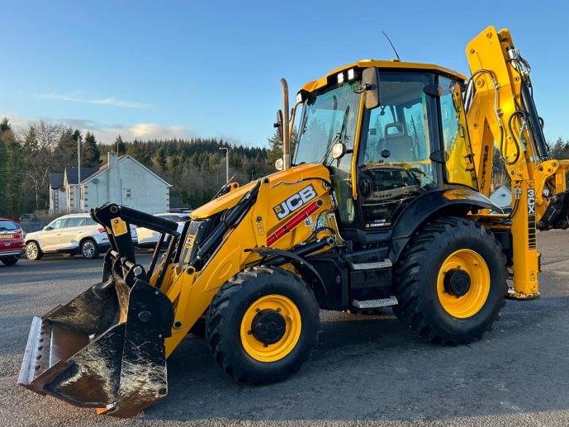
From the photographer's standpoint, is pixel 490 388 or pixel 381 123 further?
pixel 381 123

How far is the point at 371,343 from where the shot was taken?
5.40m

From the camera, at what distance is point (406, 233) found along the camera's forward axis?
200 inches

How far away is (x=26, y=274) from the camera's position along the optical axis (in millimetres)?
13102

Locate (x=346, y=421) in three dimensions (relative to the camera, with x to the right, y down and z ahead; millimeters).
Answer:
(453, 1520, 3538)

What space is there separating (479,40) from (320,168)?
2.97 meters

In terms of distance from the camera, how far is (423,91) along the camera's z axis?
5406 mm

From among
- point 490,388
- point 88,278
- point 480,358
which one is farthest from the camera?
point 88,278

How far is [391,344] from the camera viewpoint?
530 centimetres

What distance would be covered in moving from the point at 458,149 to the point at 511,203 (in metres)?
0.98

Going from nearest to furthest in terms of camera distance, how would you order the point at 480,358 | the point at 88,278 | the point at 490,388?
1. the point at 490,388
2. the point at 480,358
3. the point at 88,278

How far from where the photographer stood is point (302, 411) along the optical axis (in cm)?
371

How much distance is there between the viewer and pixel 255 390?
4.10 metres

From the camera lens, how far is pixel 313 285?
16.1ft

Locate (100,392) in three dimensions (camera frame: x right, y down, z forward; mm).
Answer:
(-1335, 1302, 3578)

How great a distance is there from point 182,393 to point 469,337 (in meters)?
3.01

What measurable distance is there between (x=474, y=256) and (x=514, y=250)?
0.79 m

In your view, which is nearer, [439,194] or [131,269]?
[131,269]

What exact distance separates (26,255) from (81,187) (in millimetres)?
27033

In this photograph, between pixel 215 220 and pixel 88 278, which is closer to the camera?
pixel 215 220

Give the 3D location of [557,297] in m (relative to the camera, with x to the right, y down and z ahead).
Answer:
(4.33, 1.34, 7.63)

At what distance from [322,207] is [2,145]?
171ft

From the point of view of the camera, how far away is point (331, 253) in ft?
16.4
